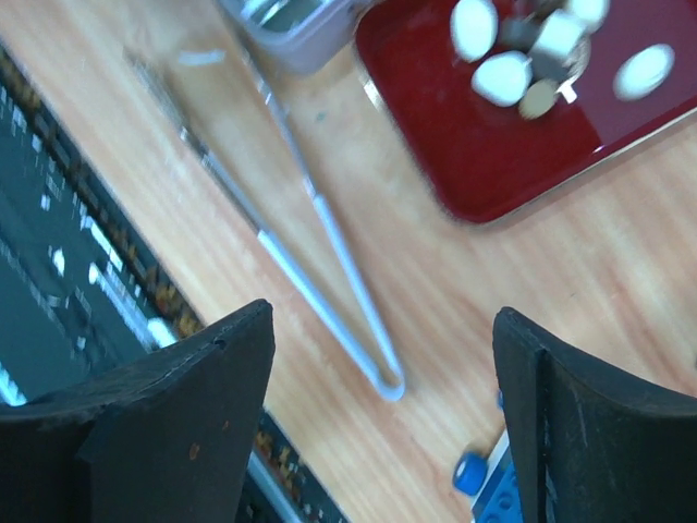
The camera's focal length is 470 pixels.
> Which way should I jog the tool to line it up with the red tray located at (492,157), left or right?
Right
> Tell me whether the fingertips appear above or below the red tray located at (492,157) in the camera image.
Below
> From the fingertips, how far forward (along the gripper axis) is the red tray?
182 mm
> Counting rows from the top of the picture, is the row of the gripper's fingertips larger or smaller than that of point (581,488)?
Smaller
